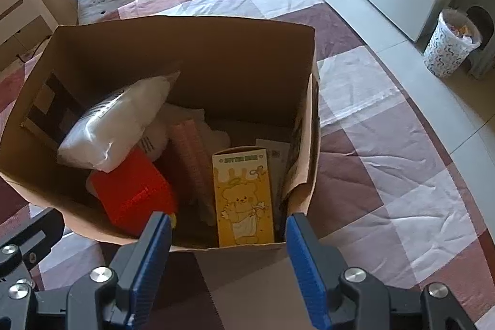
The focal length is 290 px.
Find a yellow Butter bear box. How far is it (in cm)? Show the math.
Pixel: (242, 175)
Edges: (239, 149), (246, 244)
Size in the image = √((246 − 239)² + (244 − 149)²) = 95 px
True size ≈ 7.7 cm
Depth = focal length × true size / size in the image = 290 × 7.7 / 95 = 23.5 cm
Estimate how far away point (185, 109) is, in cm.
31.8
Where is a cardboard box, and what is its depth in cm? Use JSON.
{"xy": [250, 72], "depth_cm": 24.4}
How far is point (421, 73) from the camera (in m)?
1.181
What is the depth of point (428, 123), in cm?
31.8
